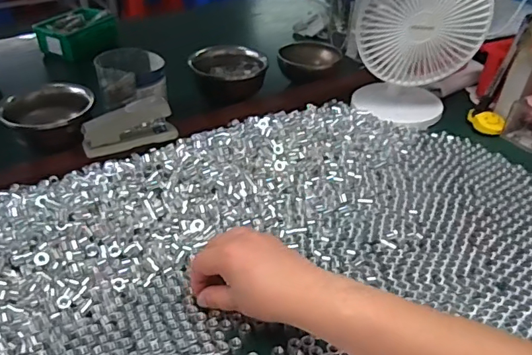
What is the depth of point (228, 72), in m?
0.746
